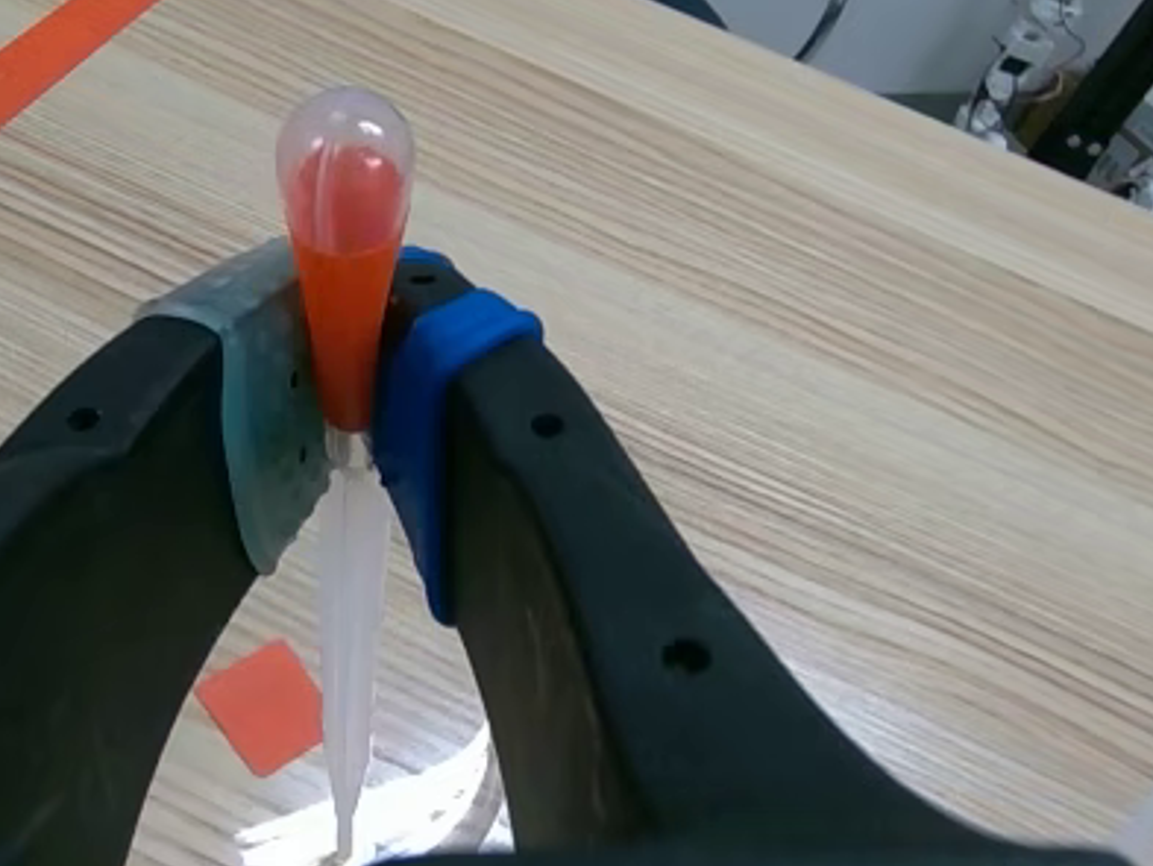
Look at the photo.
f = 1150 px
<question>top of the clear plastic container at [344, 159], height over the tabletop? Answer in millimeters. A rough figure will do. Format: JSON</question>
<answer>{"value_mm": 157}</answer>
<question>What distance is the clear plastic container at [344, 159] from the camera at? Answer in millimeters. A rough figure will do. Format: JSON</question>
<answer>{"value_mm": 84}</answer>
